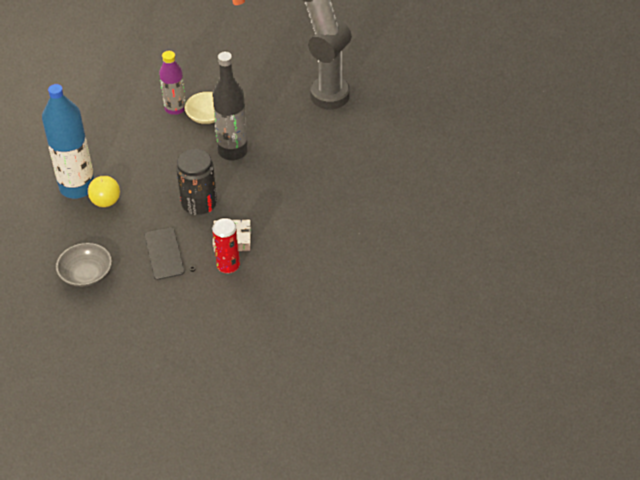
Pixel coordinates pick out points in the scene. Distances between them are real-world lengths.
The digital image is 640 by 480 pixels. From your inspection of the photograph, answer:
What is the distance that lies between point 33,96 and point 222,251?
81.3 cm

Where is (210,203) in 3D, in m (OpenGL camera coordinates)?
(-0.259, 0.086, -2.860)

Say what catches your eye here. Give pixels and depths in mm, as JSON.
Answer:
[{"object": "bottle", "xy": [172, 85], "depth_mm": 3037}]

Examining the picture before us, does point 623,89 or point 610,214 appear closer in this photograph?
point 610,214

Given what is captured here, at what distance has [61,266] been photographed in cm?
274.7

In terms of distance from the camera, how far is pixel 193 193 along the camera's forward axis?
281.5 cm

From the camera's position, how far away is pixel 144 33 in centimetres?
333.0

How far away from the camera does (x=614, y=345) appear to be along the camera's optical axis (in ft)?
8.57

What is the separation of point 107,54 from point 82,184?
1.743ft

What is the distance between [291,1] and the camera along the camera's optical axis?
341.9 centimetres

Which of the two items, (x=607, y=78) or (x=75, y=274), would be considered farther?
(x=607, y=78)

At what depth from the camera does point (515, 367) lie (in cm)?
257.7

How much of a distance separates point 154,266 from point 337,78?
27.77 inches

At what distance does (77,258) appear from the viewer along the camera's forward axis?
2.78 meters

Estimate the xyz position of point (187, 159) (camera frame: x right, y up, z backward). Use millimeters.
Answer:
(-307, 186, -2796)

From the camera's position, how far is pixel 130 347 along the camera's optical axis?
2620 millimetres

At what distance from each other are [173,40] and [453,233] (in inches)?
39.76

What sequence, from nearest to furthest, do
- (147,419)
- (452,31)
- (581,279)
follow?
(147,419)
(581,279)
(452,31)
